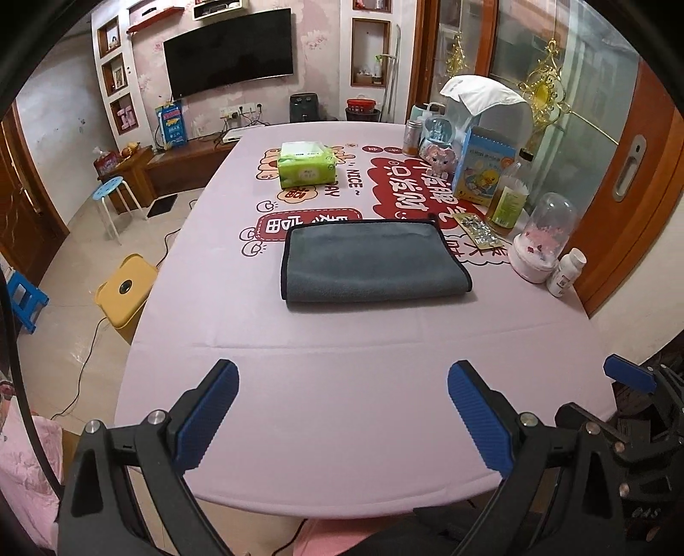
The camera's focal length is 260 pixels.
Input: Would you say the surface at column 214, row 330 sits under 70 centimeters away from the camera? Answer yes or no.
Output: yes
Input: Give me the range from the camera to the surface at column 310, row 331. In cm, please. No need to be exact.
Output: 37 centimeters
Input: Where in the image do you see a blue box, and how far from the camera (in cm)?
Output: column 484, row 166, 50 centimeters
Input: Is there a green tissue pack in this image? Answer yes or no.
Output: yes
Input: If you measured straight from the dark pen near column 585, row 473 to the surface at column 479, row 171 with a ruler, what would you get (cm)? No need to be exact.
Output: no dark pen in this image
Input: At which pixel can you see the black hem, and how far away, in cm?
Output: column 284, row 269, 40 centimeters
